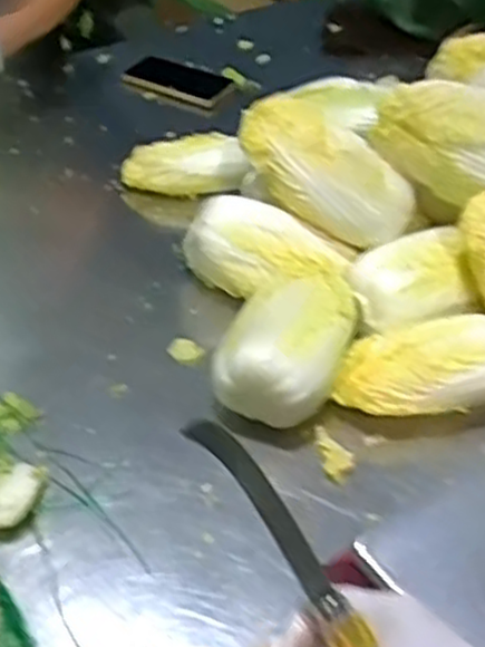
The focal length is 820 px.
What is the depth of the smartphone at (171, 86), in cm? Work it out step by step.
Edge pixels: (131, 65), (224, 96)
True size parallel to the image plane ≈ 14.8 cm
Apparent size = √((224 - 131)² + (96 - 65)²) = 98 px
Distance from the camera = focal length × true size / apparent size = 820 × 14.8 / 98 = 123.8 cm
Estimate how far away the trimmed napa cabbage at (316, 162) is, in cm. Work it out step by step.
Edge pixels: (244, 111), (403, 233)
True size parallel to the image plane ≈ 21.3 cm
Apparent size = √((403 - 244)² + (233 - 111)²) = 200 px
Distance from the camera = focal length × true size / apparent size = 820 × 21.3 / 200 = 87.3 cm
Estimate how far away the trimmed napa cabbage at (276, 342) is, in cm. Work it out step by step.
Edge pixels: (330, 274), (267, 425)
True size parallel to the image plane ≈ 15.9 cm
Apparent size = √((330 - 267)² + (425 - 274)²) = 164 px
Distance from the camera = focal length × true size / apparent size = 820 × 15.9 / 164 = 79.5 cm
